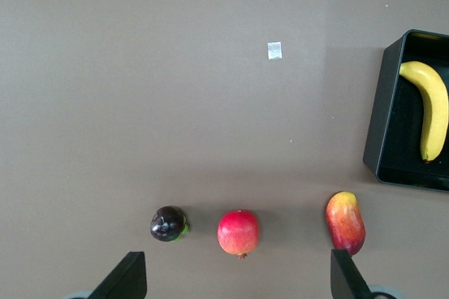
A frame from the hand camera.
Ignoring sideways offset, the box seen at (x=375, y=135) is ahead of the fingertips along the approach axis by 15in.
I need to move sideways to line up with the box, and the move is 8in right.
